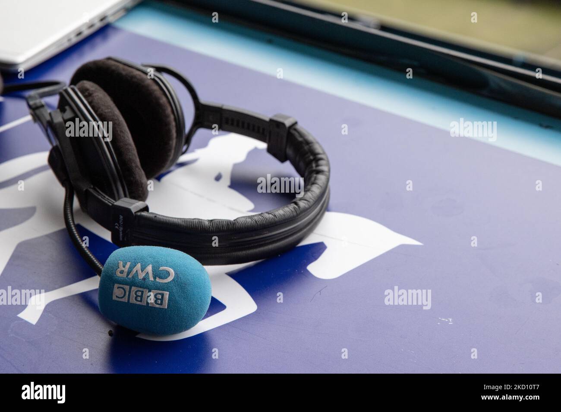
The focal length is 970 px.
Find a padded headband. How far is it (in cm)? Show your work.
Pixel: (203, 231)
Edge pixels: (55, 173), (329, 198)
Size in pixels = √((329 - 55)² + (198 - 173)²) = 275 px
Physical size ≈ 16.8 cm
Distance from the camera = focal length · physical size / size in pixels = 970 · 16.8 / 275 = 59.3 cm
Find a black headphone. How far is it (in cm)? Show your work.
Pixel: (156, 154)
Edge pixels: (6, 91), (318, 221)
Size in pixels = √((318 - 6)² + (221 - 91)²) = 338 px
Physical size ≈ 20.9 cm
Distance from the camera = focal length · physical size / size in pixels = 970 · 20.9 / 338 = 60.0 cm
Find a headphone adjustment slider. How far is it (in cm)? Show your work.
Pixel: (124, 220)
Edge pixels: (117, 245), (131, 199)
Size in pixels = √((131 - 117)² + (245 - 199)²) = 48 px
Physical size ≈ 2.9 cm
Distance from the camera = focal length · physical size / size in pixels = 970 · 2.9 / 48 = 58.6 cm
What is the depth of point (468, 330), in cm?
56.1
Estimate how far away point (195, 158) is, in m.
0.705
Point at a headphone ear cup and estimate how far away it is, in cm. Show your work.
Pixel: (116, 142)
Edge pixels: (89, 81), (142, 200)
Size in pixels = √((142 - 89)² + (200 - 81)²) = 130 px
Physical size ≈ 7.9 cm
Distance from the camera = focal length · physical size / size in pixels = 970 · 7.9 / 130 = 58.9 cm
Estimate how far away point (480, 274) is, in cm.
60.1
